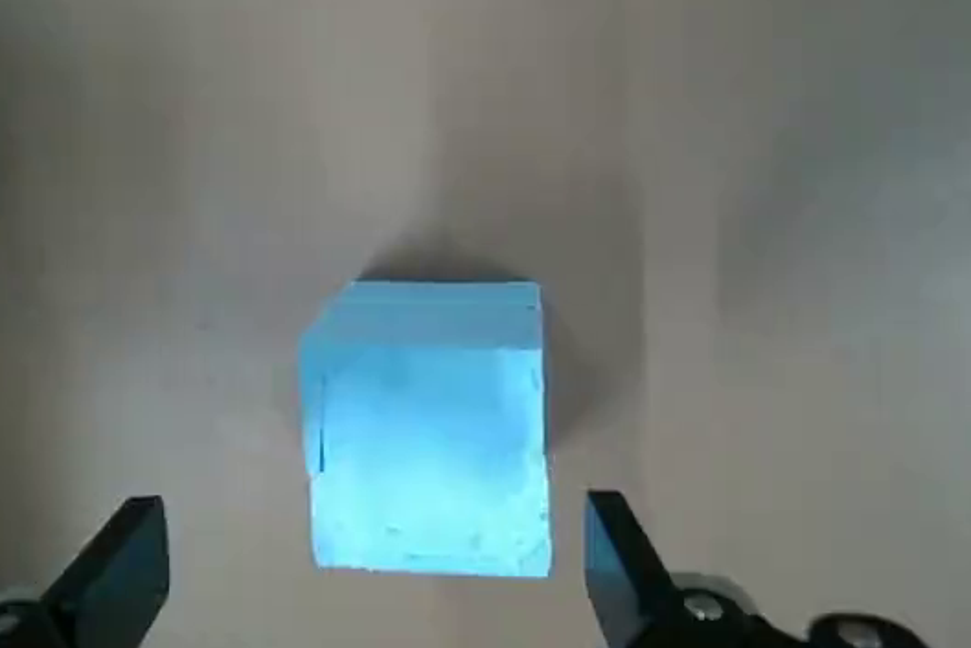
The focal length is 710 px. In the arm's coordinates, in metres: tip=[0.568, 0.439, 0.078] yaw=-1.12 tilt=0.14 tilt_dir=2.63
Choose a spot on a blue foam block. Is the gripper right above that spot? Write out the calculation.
Blue foam block: pixel (429, 428)
Spot straight below the gripper: (386, 486)
Gap right in the picture ≈ 0.009 m
Gap up in the picture ≈ 0.014 m
Picture right, in the arm's axes = (cos(yaw), sin(yaw)) = (cos(-1.12), sin(-1.12)) = (0.436, -0.900)
Picture up, in the arm's axes = (-sin(yaw), cos(yaw)) = (0.900, 0.436)
Move = gap right · picture right + gap up · picture up = 0.009 · (0.436, -0.900) + 0.014 · (0.900, 0.436) = (0.017, -0.002) m
Target = tip + move = (0.568, 0.439) + (0.017, -0.002) = (0.585, 0.437) m
Distance to move = √(0.017² + (-0.002)²) = 0.017 m
Lined up (within 0.02 m)? 0.017 < 0.02, so yes
